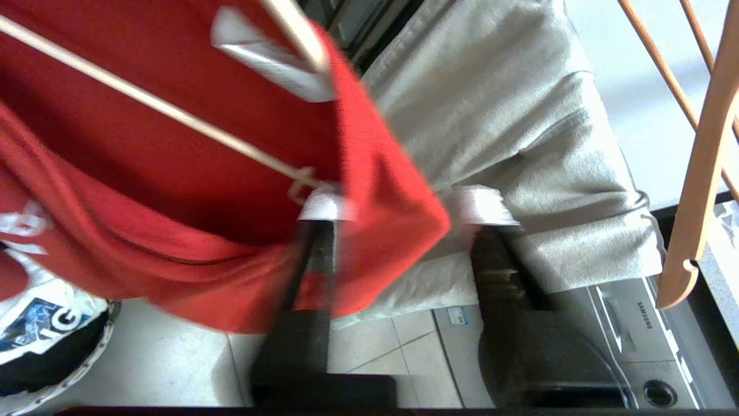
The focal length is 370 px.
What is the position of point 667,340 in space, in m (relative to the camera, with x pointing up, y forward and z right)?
(-0.287, 0.825, 0.670)

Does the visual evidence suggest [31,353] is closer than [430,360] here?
Yes

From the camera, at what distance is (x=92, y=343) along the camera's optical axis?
0.781 m

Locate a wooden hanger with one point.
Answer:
[698,174]

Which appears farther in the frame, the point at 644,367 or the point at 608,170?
the point at 644,367

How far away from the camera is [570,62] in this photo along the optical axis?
31.8cm

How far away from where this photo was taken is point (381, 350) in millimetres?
1176

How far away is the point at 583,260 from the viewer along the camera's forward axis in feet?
1.064

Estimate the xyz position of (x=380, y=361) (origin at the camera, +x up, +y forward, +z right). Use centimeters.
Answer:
(-46.9, 116.9, 3.4)

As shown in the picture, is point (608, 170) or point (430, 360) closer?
point (608, 170)

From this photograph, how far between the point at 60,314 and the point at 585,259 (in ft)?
3.029

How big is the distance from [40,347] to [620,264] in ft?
3.229

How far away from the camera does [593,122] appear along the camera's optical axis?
30.7cm

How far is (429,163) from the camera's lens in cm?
45.7

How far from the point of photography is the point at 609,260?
0.311 metres

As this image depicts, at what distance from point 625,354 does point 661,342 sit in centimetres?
8.5

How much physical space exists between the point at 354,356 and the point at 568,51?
40.18 inches

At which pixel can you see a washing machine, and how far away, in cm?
(635, 323), 86.7 cm

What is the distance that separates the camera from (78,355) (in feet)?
2.524
